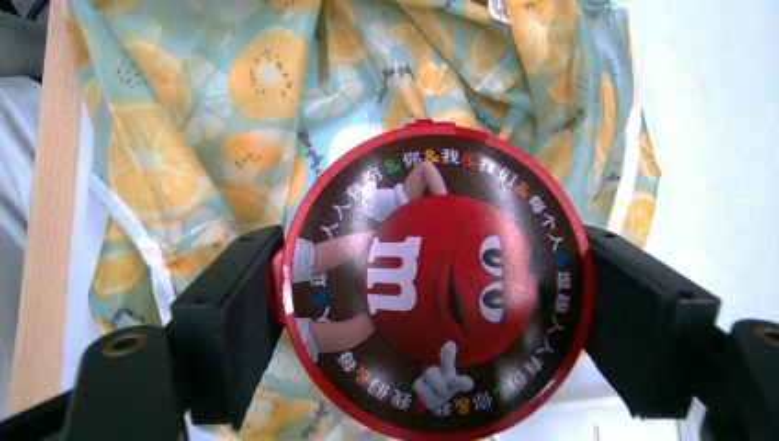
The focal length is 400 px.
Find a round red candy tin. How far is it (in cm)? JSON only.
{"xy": [440, 283], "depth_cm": 8.0}
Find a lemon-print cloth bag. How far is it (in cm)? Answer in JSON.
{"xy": [239, 87], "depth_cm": 19.8}
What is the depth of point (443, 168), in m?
0.080
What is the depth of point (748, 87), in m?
0.283
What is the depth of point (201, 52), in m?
0.193
